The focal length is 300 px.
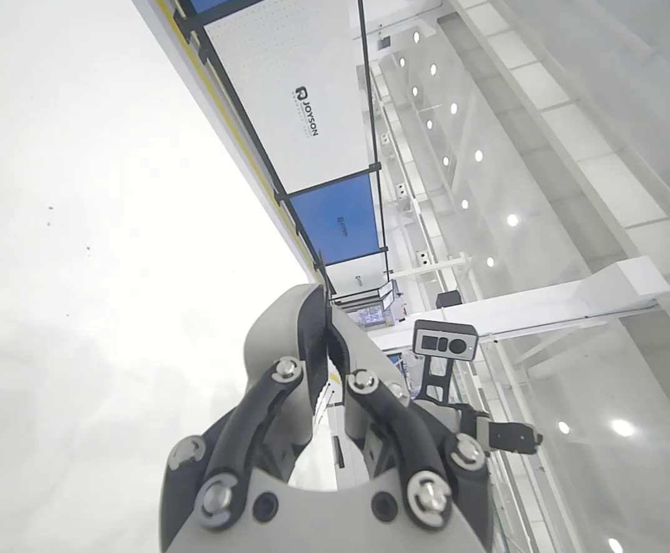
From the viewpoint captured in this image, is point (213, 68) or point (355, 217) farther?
point (355, 217)

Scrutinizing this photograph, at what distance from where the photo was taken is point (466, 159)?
5.402 meters

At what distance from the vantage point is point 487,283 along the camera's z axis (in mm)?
5036

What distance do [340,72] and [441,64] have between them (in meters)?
5.082

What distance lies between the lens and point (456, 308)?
3875 mm

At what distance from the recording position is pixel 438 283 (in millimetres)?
5295

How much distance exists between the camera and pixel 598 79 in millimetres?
3531

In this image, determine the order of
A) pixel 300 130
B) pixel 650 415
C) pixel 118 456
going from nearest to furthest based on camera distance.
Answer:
pixel 118 456
pixel 300 130
pixel 650 415

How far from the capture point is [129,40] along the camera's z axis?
0.299 meters

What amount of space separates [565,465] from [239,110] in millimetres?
6000

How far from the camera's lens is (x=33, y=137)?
0.572 ft

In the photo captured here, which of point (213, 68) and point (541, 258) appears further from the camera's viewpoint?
point (541, 258)

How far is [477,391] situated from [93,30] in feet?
19.355

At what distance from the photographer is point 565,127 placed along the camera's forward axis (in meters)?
3.943

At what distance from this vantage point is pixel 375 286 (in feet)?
13.609

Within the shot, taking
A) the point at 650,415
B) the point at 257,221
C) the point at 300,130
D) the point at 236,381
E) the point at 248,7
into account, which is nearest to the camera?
the point at 236,381

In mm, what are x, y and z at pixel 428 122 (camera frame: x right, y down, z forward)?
(1927, -3168, 6308)

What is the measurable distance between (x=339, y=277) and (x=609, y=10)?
4080 millimetres

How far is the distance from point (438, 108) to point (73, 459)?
6954mm

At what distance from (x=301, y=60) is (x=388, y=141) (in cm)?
455.2

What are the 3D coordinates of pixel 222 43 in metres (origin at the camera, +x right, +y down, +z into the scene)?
(-0.689, -1.406, 1.843)

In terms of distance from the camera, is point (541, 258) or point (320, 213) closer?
point (320, 213)

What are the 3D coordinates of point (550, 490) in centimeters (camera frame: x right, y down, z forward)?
(330.0, 325.5, 403.2)
